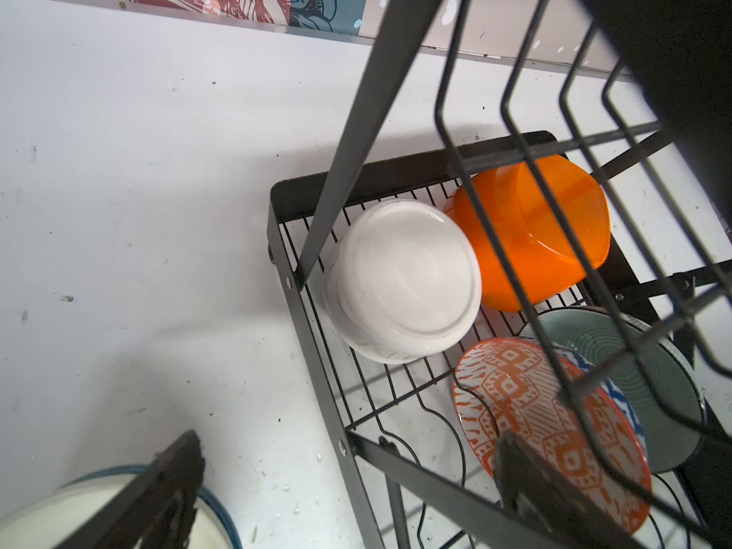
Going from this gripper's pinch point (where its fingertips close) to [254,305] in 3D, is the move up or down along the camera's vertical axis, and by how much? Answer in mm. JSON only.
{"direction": "up", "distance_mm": 26}

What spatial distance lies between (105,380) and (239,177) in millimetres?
171

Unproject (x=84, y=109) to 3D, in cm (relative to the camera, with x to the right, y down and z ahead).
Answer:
(-23.1, -12.6, 23.5)

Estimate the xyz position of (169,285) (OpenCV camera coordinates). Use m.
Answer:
(-0.147, 0.008, 0.220)

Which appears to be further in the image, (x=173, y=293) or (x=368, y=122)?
(x=173, y=293)

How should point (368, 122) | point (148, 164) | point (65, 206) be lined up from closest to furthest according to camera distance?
point (368, 122) < point (65, 206) < point (148, 164)

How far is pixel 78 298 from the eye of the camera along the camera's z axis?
0.655 feet

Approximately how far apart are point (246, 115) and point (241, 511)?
0.297 meters

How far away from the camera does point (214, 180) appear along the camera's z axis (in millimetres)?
254

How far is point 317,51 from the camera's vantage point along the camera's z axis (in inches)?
13.11

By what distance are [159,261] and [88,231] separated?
5.3cm

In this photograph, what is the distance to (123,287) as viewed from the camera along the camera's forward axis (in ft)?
0.690

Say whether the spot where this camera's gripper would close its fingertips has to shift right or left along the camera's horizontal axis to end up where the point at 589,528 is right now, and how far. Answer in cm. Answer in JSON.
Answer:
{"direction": "right", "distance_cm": 4.9}

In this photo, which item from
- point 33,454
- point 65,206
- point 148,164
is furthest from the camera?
point 148,164

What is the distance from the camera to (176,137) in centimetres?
25.4

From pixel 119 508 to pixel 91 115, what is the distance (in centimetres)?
29.6

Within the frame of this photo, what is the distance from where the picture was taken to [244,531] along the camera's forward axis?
0.195 m

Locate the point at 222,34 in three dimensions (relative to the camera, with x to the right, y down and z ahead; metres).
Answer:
(-0.147, -0.229, 0.299)

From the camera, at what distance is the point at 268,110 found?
29.1cm

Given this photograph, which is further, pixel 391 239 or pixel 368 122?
pixel 391 239

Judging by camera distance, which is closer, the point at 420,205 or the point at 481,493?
the point at 420,205

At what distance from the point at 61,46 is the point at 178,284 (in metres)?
0.225

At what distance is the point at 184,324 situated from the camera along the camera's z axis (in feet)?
0.711

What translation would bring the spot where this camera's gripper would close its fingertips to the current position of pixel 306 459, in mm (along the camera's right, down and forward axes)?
(-35, 73, 124)

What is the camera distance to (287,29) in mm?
345

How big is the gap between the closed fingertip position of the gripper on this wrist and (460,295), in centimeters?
13.8

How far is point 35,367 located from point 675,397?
0.423m
